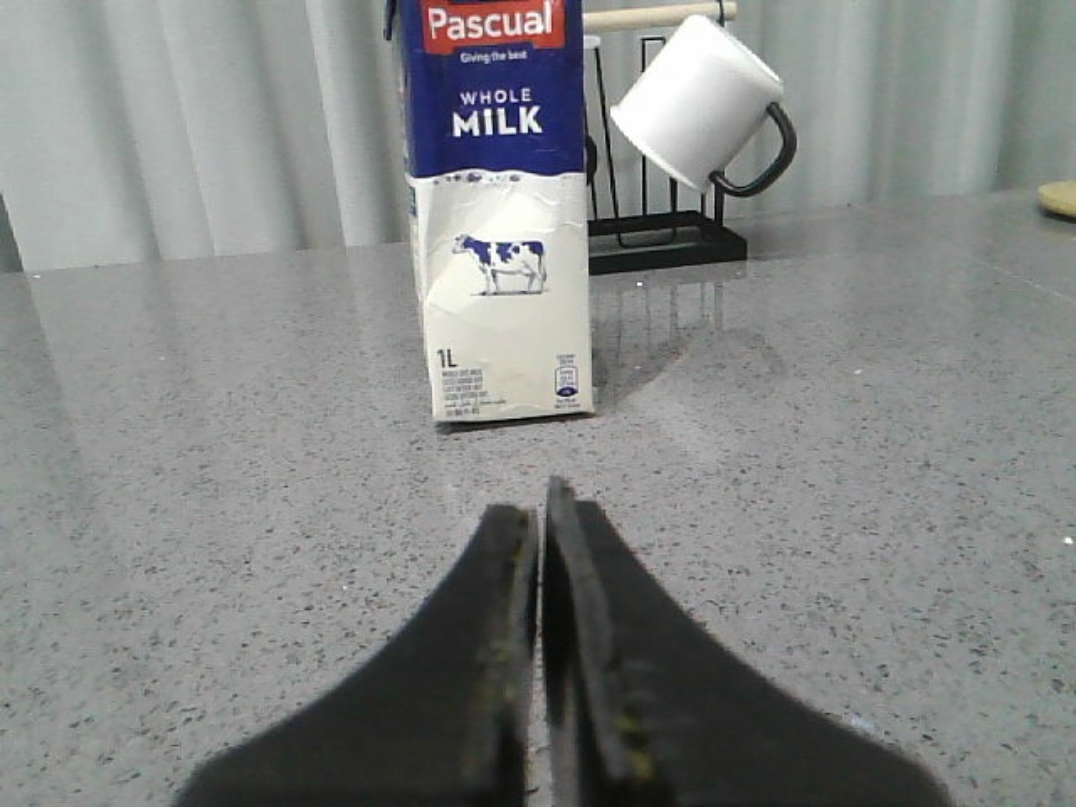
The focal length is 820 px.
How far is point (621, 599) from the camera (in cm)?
8.7
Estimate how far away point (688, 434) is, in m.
0.353
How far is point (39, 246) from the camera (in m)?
0.742
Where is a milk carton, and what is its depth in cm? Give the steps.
Position in the image: (500, 202)
Edge pixels: (411, 213), (585, 202)
Span in the image = √((585 − 411)² + (213 − 202)²) = 174 px
Actual span ≈ 7.2 cm
Distance = focal length × actual span ÷ span in the image = 820 × 7.2 ÷ 174 = 33.9 cm
